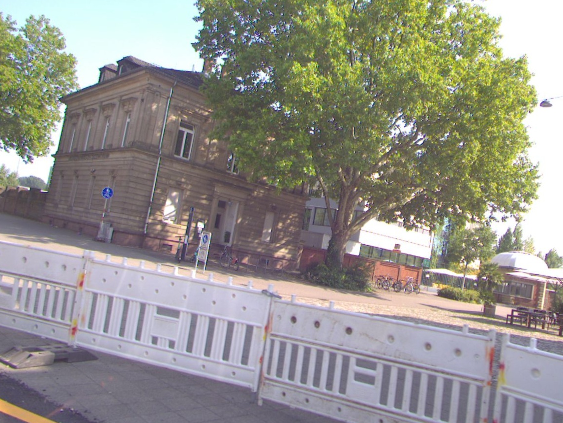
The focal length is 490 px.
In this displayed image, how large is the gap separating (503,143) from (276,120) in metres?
14.1

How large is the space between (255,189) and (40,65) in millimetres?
20657

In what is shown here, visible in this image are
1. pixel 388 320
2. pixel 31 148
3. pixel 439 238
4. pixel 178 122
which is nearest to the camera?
pixel 388 320

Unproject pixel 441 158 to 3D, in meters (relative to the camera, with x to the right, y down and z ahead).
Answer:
(8.72, -2.79, 25.63)

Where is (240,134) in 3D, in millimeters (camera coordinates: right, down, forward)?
(-2160, -4027, 27399)

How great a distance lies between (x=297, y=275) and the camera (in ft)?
95.3

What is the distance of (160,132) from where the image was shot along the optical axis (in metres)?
29.9

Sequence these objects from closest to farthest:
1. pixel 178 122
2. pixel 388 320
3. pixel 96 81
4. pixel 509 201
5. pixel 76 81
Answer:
pixel 388 320 → pixel 509 201 → pixel 178 122 → pixel 96 81 → pixel 76 81

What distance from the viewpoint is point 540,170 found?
87.7 ft

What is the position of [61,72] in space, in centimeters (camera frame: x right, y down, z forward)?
(-1805, -1107, 4419)

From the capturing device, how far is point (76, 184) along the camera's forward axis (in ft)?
122

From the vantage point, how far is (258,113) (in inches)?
1007

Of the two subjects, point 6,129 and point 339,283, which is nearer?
point 339,283

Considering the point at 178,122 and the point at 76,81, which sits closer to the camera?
the point at 178,122

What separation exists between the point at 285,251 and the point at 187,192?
28.3ft

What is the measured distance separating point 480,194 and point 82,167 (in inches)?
1046

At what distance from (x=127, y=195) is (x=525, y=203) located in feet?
73.4

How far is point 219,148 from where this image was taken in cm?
3239

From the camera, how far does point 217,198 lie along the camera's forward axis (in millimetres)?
32158

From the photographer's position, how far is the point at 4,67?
40173 millimetres

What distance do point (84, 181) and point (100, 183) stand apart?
2.93m

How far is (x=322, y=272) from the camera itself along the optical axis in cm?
2837

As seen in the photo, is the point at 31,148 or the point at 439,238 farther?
the point at 439,238
